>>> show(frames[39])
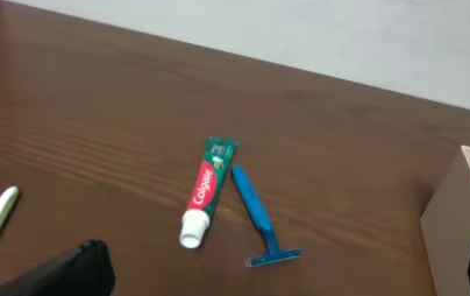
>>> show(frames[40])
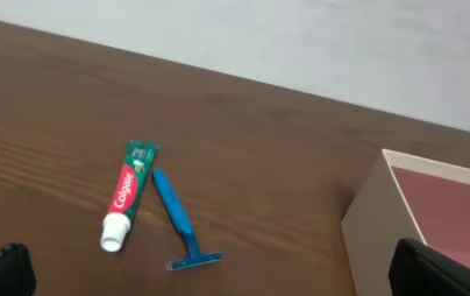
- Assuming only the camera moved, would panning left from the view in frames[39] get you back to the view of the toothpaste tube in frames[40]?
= no
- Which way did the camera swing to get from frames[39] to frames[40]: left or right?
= right
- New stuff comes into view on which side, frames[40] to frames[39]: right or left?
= left
